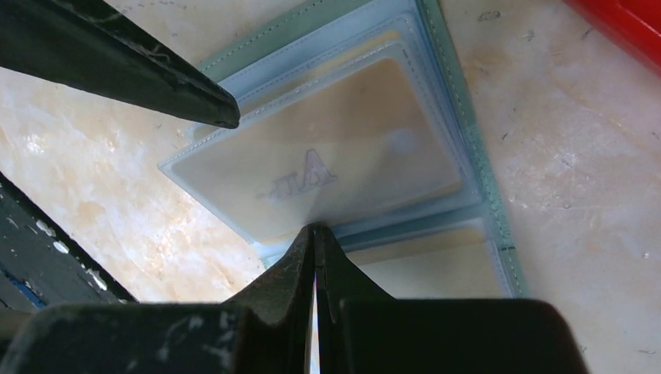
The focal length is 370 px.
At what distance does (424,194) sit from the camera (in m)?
0.123

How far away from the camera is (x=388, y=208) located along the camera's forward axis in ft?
0.426

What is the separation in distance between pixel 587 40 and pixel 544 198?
0.048m

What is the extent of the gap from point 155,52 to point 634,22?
9.9 centimetres

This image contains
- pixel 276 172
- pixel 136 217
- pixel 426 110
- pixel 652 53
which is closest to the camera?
pixel 652 53

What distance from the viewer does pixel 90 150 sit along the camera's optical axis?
191 mm

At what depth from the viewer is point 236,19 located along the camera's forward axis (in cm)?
13.9

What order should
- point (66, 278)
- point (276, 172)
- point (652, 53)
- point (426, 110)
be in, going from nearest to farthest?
point (652, 53) < point (426, 110) < point (276, 172) < point (66, 278)

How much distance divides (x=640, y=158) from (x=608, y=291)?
4.6cm

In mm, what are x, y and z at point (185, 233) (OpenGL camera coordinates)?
(-73, -23, -185)

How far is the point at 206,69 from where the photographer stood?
0.494ft

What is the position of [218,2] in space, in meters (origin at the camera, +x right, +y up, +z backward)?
(-0.043, 0.071, -0.139)

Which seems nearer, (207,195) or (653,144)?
(653,144)

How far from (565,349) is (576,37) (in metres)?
0.104

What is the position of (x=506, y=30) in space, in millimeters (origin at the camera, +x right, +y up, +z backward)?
(53, 47, -110)

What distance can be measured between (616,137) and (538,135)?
2.1 cm

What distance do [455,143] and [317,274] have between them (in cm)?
5.7

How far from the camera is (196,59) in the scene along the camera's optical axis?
0.151 m

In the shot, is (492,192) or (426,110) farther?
(492,192)

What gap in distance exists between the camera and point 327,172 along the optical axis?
122 millimetres

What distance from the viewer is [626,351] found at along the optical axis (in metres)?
0.126

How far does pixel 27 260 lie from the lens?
243 mm

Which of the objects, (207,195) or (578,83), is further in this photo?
(207,195)
